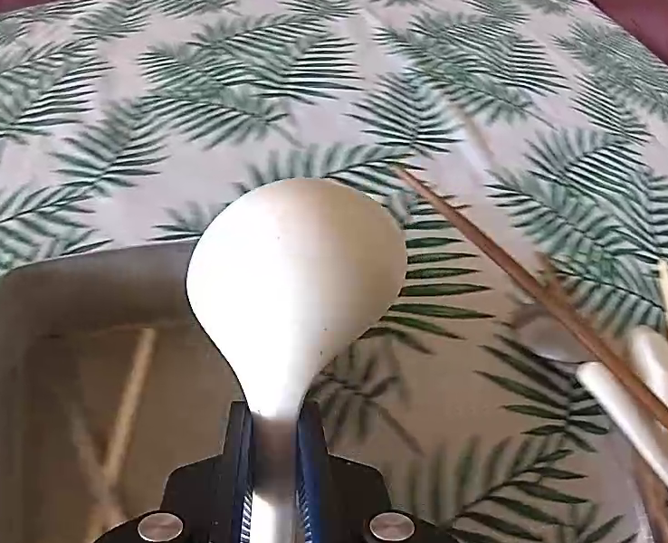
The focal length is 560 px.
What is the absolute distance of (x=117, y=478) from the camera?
0.661 feet

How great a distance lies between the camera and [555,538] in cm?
20.6

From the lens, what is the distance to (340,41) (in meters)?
0.452

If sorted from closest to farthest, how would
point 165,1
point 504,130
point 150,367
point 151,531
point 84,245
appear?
point 151,531
point 150,367
point 84,245
point 504,130
point 165,1

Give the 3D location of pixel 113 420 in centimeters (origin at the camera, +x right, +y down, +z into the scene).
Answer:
(-9.2, 6.3, 21.7)

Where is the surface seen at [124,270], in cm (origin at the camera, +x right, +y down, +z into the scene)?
(-8.6, -0.1, 21.8)

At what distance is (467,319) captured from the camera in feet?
0.906

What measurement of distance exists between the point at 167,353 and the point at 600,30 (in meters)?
0.605

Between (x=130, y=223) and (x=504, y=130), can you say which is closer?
(x=130, y=223)

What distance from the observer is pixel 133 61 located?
1.335 feet

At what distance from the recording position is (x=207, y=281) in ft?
0.414

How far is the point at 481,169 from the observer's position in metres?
0.356

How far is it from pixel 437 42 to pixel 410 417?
361 millimetres

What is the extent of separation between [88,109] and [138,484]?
0.902 ft

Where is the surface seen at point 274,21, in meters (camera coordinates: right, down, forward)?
(-0.050, -0.227, 0.468)

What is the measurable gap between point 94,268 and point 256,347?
0.130 m

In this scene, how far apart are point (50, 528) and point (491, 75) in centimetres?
44.8

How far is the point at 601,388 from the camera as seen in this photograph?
23.2 cm

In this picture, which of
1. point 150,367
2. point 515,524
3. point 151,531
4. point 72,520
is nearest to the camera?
point 151,531

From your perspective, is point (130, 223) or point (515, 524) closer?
point (515, 524)

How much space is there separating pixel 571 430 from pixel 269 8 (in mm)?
441

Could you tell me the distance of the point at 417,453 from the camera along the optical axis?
22.8 cm

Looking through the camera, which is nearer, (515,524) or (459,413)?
(515,524)
